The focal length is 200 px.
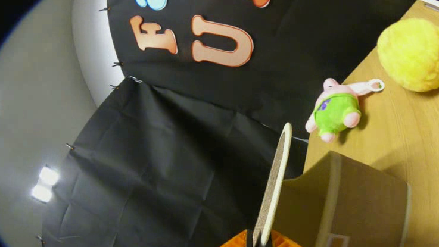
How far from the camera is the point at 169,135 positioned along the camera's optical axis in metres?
1.09

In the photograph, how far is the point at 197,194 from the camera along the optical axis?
897 millimetres

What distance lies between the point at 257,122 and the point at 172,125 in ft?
1.67

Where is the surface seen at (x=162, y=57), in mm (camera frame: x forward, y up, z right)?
(1123, 474, -364)

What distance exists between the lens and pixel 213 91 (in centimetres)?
120.0

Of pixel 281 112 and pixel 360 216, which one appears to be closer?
pixel 360 216

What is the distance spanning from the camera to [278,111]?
1.09 meters

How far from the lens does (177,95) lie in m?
1.30

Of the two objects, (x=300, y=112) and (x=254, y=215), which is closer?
(x=254, y=215)

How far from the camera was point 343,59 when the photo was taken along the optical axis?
2.048 ft

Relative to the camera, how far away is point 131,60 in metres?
1.27

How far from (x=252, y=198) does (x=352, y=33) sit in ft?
3.14

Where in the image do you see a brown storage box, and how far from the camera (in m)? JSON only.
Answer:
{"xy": [353, 214], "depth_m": 0.142}

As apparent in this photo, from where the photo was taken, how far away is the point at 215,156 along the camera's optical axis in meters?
1.02

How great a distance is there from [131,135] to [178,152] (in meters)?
0.35

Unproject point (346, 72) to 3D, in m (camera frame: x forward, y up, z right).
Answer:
(0.663, 0.268, 0.507)

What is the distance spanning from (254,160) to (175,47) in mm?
847

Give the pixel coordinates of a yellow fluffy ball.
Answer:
(416,55)

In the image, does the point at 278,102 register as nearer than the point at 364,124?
No
